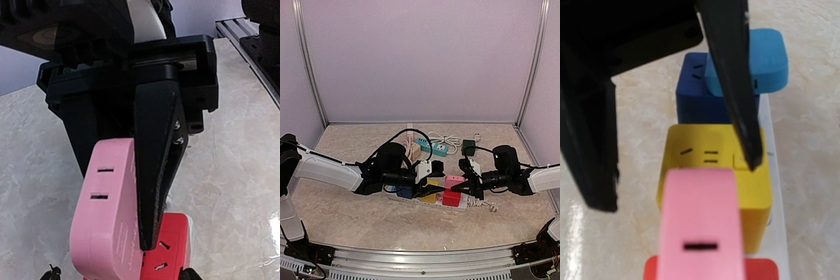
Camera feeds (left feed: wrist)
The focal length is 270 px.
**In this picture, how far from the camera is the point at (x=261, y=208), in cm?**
24.3 centimeters

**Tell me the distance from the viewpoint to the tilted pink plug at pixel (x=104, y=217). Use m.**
0.091 meters

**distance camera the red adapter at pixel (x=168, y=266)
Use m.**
0.142 meters

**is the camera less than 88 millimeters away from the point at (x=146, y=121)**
nope

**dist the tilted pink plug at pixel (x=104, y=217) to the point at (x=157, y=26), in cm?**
9.6 centimeters

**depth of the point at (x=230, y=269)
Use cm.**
20.9 centimeters

